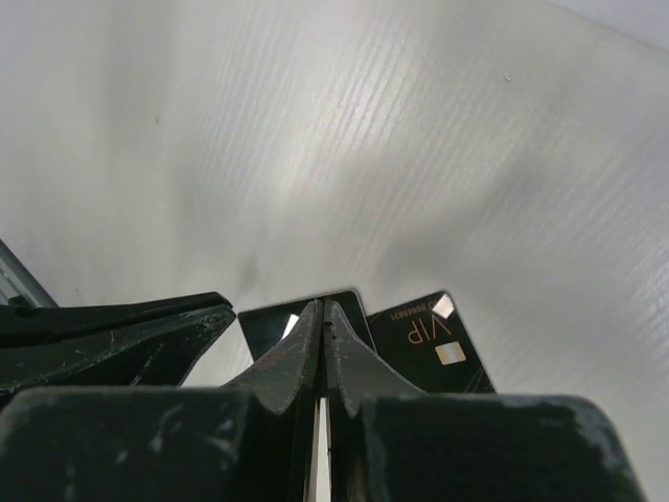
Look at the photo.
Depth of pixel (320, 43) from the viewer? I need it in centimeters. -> 16.5 cm
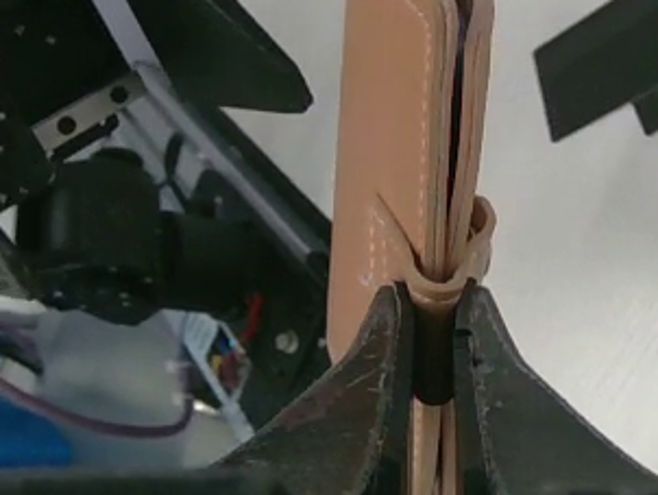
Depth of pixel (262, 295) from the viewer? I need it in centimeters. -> 56.2 cm
